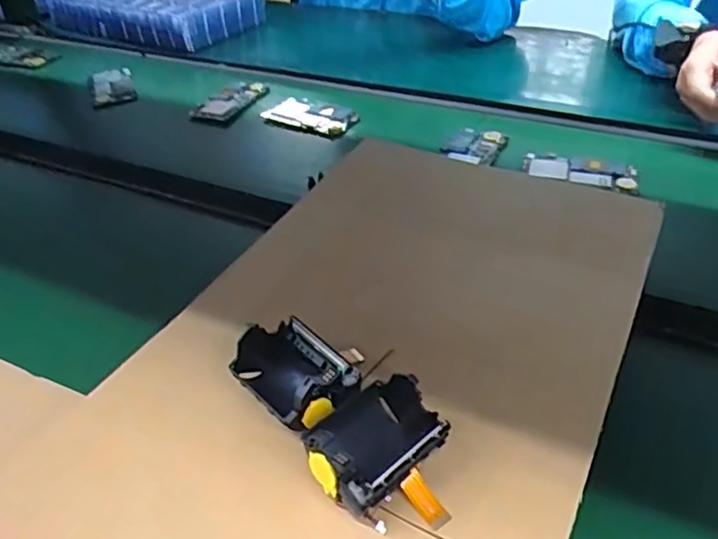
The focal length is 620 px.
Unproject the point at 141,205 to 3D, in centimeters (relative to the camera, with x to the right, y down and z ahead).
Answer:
(-26.4, -7.8, 75.3)

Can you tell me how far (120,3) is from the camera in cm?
96.8

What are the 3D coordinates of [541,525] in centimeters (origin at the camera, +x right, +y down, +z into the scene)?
(9.4, 13.2, 31.9)

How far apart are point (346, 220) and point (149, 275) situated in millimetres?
588

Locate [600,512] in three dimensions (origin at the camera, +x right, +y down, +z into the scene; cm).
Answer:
(15.3, 15.4, 39.2)

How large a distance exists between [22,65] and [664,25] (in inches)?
33.88

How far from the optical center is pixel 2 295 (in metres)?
0.678

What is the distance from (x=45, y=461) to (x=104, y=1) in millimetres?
810

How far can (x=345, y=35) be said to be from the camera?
44.41 inches

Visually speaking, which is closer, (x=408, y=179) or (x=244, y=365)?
(x=244, y=365)

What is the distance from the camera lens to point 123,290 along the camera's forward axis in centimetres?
96.1

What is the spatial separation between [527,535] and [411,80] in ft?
2.965

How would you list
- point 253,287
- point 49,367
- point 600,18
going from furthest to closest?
point 600,18 → point 49,367 → point 253,287

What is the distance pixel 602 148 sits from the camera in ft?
2.359

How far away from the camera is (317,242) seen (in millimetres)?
520

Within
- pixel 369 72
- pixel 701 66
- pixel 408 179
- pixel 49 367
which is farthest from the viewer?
pixel 369 72

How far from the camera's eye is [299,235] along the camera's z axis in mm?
523

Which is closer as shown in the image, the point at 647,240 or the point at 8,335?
the point at 647,240

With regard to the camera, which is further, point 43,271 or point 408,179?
point 43,271

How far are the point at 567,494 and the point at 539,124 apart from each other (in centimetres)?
56.8

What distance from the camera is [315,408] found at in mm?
355

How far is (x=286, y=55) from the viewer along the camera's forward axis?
1.113 metres

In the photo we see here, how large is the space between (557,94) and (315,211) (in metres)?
0.439
